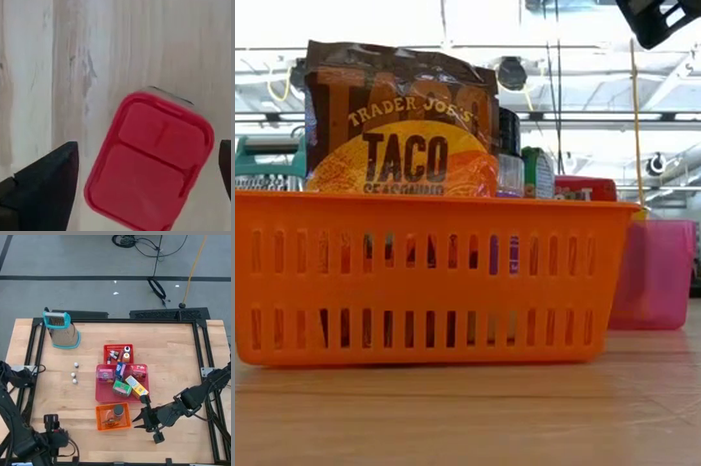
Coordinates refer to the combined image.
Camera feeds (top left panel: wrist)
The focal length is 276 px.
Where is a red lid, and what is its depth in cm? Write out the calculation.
Position in the image: (149, 162)
Edges: (105, 137), (195, 182)
Apparent size = √((195 - 105)² + (182 - 137)²) = 101 px
Real size ≈ 4.6 cm
Distance = focal length · real size / apparent size = 276 · 4.6 / 101 = 12.6 cm
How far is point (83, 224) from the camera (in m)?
0.227
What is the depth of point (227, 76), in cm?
19.3
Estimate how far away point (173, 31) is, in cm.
19.7
